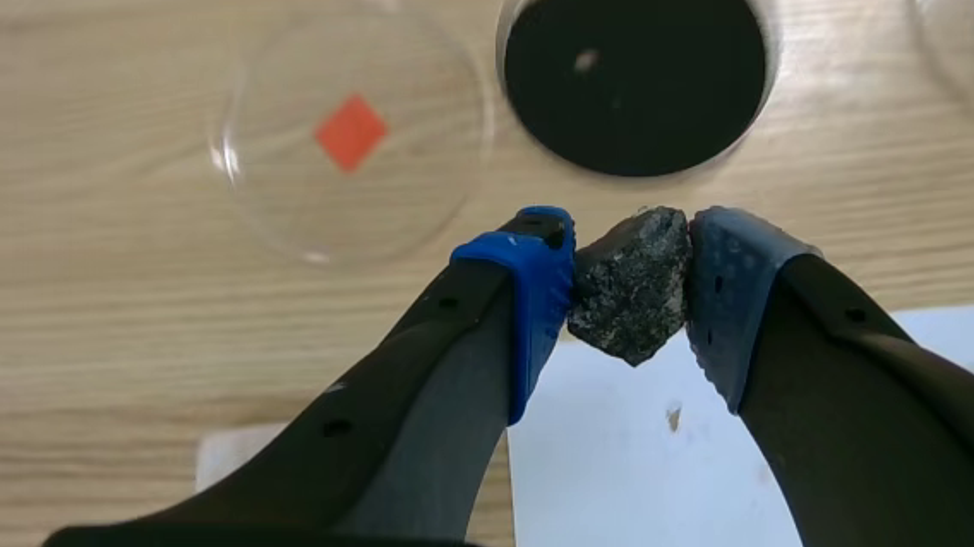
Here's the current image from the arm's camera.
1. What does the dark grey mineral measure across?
2.3cm.
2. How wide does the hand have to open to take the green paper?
Can't see any green paper.
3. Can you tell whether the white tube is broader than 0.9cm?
Can't see any white tube.
